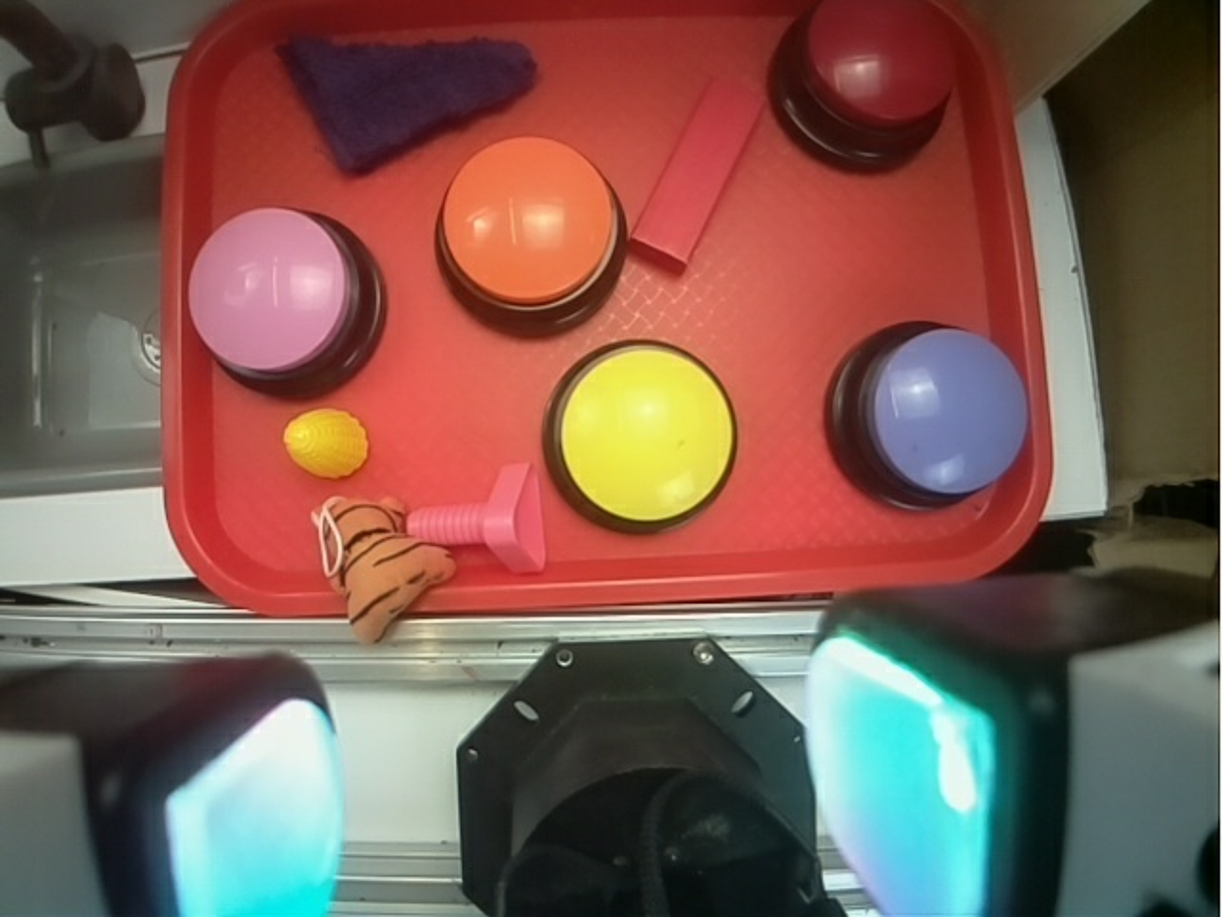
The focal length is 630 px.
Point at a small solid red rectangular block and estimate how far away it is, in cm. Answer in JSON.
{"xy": [695, 172], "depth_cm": 29.3}
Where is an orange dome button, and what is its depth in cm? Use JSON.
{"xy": [529, 224], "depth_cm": 27.3}
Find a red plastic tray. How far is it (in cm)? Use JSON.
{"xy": [191, 344], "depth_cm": 29.1}
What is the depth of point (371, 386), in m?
0.298
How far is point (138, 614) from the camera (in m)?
0.293
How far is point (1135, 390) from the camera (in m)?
0.295
